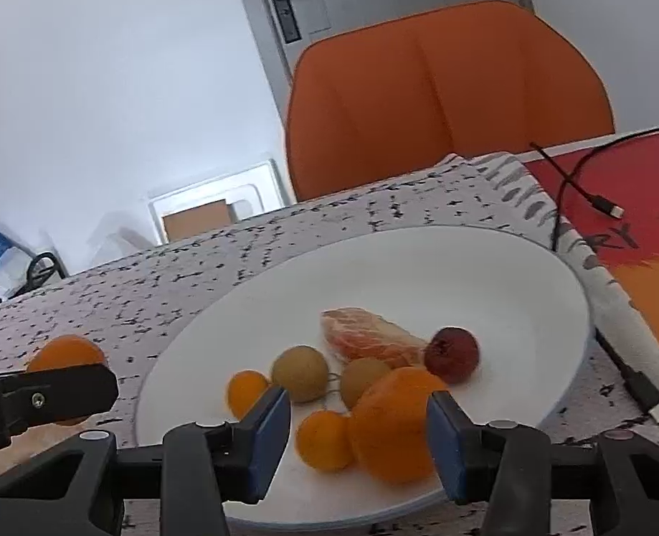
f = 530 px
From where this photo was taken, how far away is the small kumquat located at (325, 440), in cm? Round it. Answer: About 20 cm
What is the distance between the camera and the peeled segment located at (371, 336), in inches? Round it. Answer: About 10 in
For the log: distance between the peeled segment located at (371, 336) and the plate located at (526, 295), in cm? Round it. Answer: About 7 cm
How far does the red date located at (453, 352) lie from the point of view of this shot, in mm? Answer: About 217 mm
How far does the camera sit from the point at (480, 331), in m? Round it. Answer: About 0.25 m
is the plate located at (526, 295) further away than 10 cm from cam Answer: Yes
